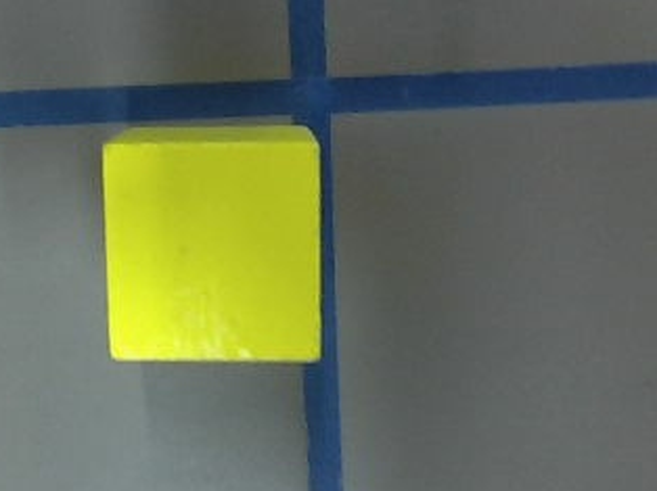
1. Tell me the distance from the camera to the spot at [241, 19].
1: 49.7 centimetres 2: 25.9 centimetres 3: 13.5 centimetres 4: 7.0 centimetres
2
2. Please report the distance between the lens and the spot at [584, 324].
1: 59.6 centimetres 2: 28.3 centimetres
2
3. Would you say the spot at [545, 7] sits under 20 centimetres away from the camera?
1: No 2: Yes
1
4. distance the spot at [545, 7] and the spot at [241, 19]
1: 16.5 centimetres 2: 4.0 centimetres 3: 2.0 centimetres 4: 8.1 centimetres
4
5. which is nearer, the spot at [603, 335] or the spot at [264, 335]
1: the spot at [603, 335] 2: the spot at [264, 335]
2
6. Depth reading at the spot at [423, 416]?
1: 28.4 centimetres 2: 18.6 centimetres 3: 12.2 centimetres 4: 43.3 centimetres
1
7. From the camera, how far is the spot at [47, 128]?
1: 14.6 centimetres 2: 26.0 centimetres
2
